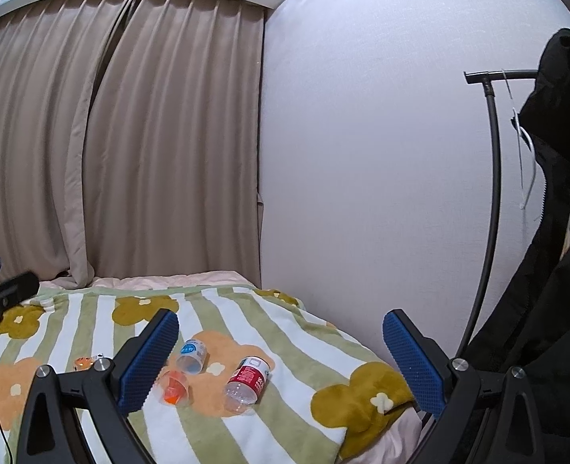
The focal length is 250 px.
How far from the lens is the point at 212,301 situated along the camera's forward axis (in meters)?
0.77

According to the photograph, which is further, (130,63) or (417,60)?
(130,63)

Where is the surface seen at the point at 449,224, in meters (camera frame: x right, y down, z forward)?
(0.412, -0.023, 0.513)

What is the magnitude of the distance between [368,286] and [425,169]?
401 mm

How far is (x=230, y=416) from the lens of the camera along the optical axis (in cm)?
33.3

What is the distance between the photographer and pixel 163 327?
0.302ft

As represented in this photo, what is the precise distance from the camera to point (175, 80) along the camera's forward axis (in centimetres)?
101.7

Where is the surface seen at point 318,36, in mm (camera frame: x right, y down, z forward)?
(156, -880, 833)

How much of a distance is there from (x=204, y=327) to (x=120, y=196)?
0.79 meters

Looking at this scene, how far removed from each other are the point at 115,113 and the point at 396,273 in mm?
1372

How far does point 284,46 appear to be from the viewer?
104.5 cm

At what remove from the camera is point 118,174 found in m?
0.94

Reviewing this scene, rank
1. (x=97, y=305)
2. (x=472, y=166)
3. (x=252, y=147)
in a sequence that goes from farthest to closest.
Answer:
(x=252, y=147)
(x=97, y=305)
(x=472, y=166)

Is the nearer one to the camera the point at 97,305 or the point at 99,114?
the point at 97,305

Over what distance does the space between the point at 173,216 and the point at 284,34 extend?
117.0cm

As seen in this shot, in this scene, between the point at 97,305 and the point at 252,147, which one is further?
the point at 252,147

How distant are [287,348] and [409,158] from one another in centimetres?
60.1

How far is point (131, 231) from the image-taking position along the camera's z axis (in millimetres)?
1022

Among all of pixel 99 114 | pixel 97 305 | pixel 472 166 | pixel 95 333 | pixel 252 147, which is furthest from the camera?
pixel 252 147

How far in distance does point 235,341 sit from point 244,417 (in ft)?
0.83

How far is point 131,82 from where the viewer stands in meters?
0.89

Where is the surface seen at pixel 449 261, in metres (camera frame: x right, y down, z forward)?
(0.415, 0.071, 0.513)

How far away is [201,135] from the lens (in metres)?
1.15
